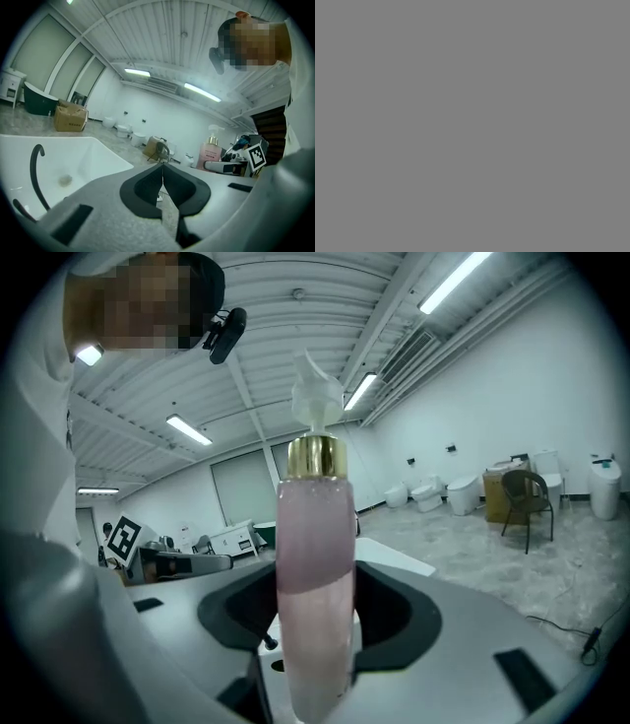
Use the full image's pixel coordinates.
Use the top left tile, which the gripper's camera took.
Is the separation between pixel (150, 160) and the camera under 4 meters? Answer yes or no. -> Yes
Is the separation between pixel (188, 118) and the camera under 5 meters? Answer yes or no. -> Yes
Is the separation between pixel (179, 141) and the camera under 1 meter? Answer yes or no. -> No
Is the separation between pixel (228, 117) and the camera under 5.3 meters? Answer yes or no. -> Yes
Is the separation between pixel (228, 123) and the camera under 4.9 meters? Answer yes or no. -> Yes
Is the separation between pixel (120, 151) and the camera under 0.82 meters? Answer yes or no. -> No
Where along the depth axis is pixel (204, 85), counting from the camera, in m? -> Around 2.06 meters
